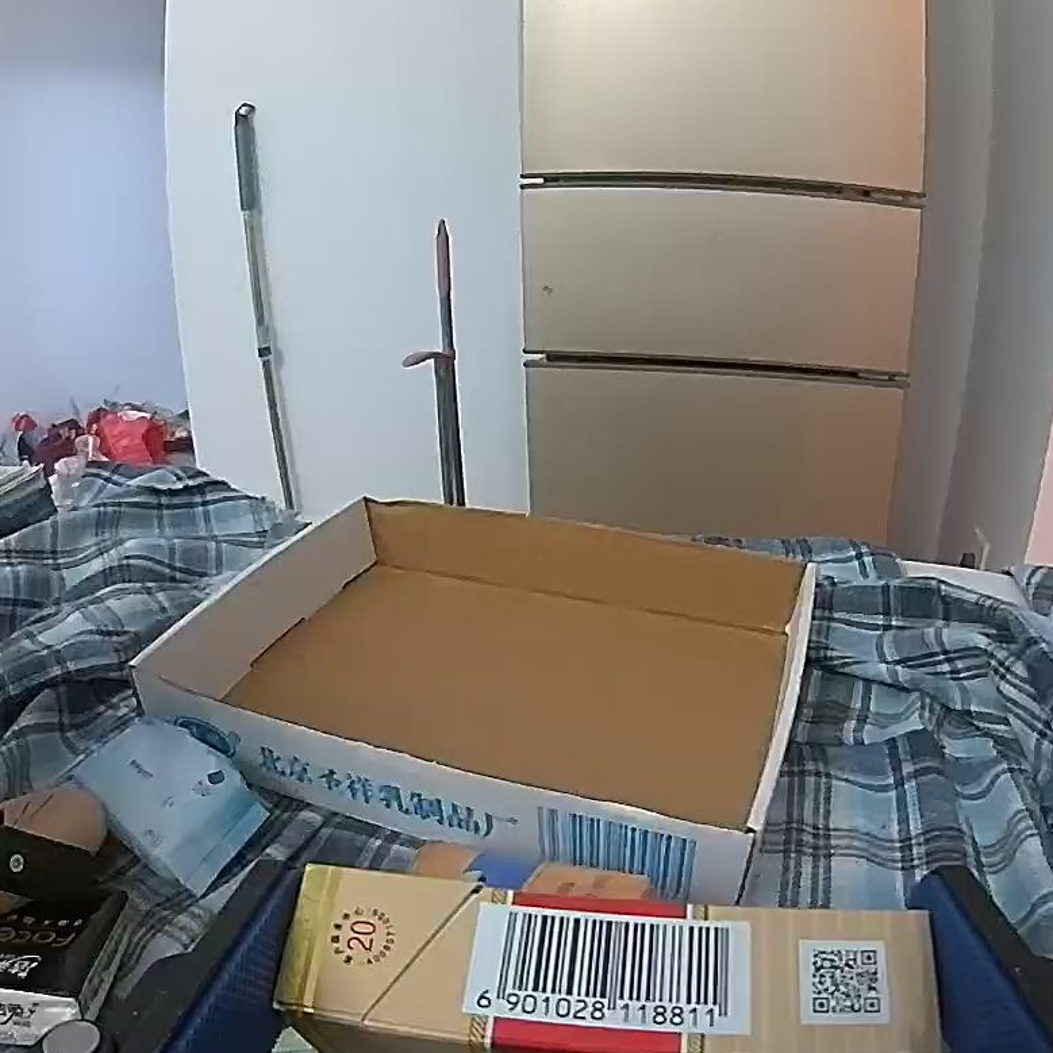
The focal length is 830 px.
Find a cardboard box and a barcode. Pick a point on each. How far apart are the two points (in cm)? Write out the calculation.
Cardboard box: pixel (527, 690), depth ≈ 35.3 cm
Barcode: pixel (595, 842), depth ≈ 24.6 cm
Offset across the image ≈ 5.0 cm
Depth offset = 35.3 − 24.6 = 10.7 cm
Total distance = √(offset across the image² + depth offset²) = √(5.0² + 10.7²) = 11.8 cm
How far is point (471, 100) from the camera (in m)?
1.32
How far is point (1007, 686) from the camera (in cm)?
31.2
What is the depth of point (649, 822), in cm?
23.5
